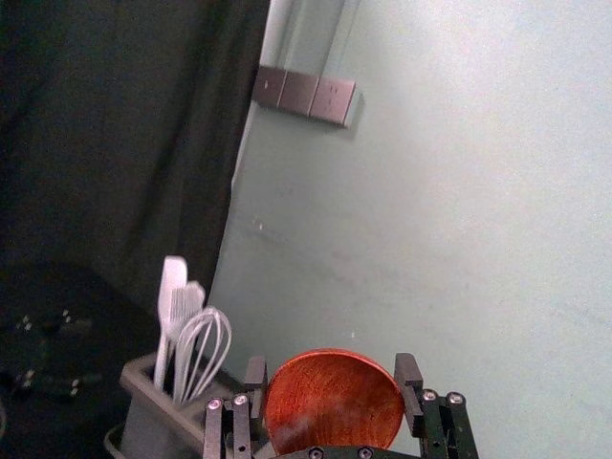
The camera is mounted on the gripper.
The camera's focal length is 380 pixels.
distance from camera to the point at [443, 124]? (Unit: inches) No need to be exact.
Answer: Somewhere near 29 inches.
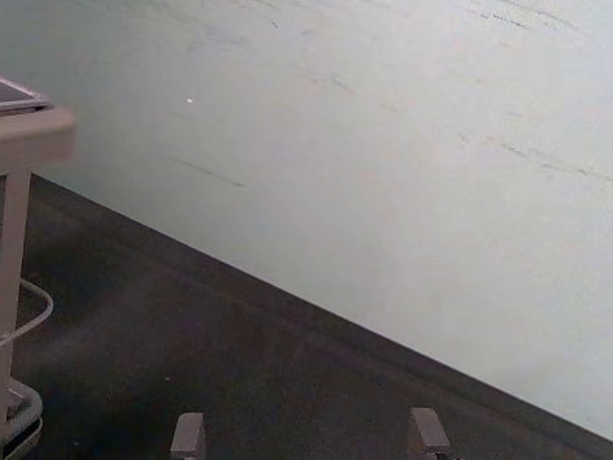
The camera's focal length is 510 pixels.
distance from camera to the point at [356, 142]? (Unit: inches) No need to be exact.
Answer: Somewhere near 26 inches.
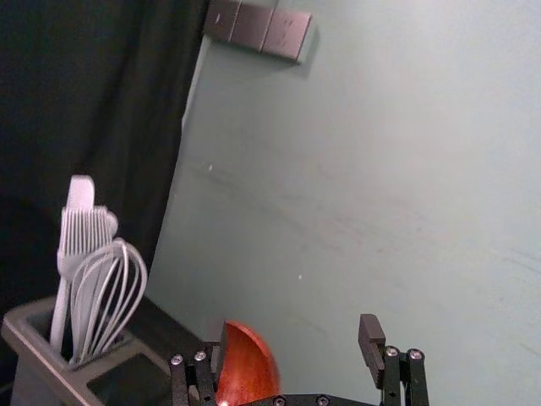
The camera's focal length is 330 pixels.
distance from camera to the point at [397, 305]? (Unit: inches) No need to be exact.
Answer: Somewhere near 26 inches.
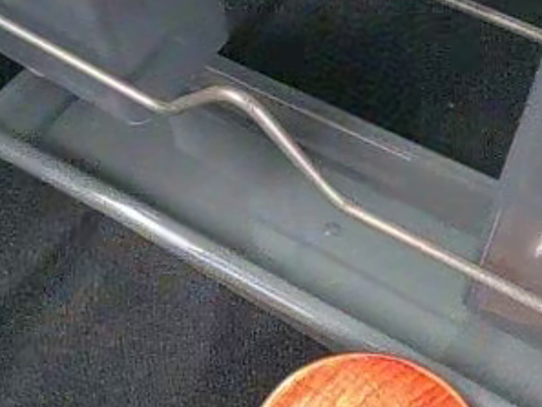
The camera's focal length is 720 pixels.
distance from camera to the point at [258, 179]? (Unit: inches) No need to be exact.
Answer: Somewhere near 9 inches.
